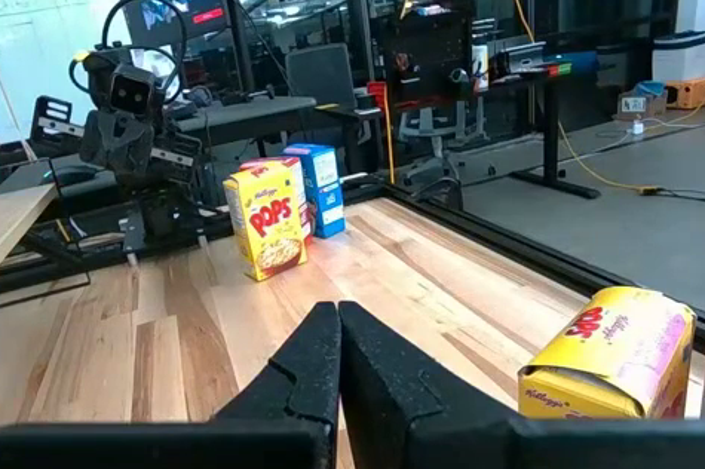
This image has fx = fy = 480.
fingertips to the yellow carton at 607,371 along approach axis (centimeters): 4
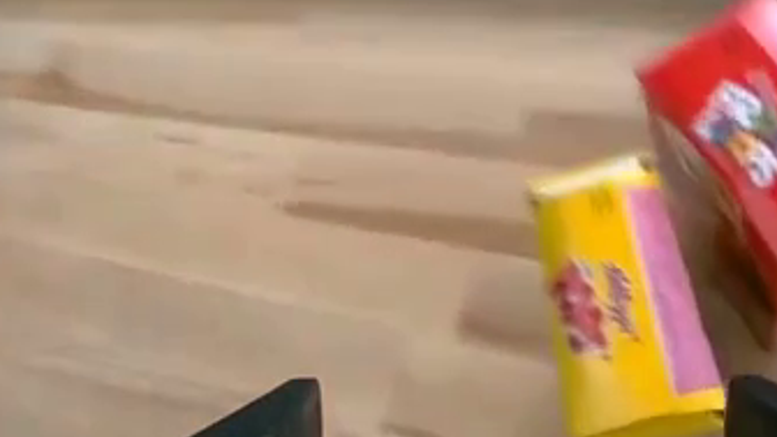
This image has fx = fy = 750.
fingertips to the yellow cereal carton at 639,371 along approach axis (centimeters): 7
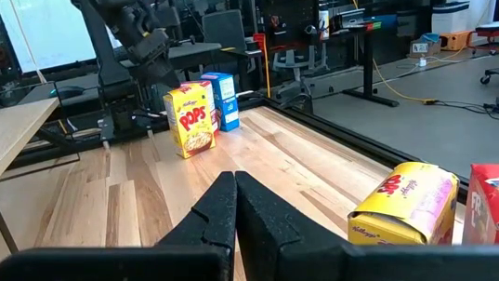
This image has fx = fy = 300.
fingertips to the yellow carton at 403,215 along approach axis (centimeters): 4
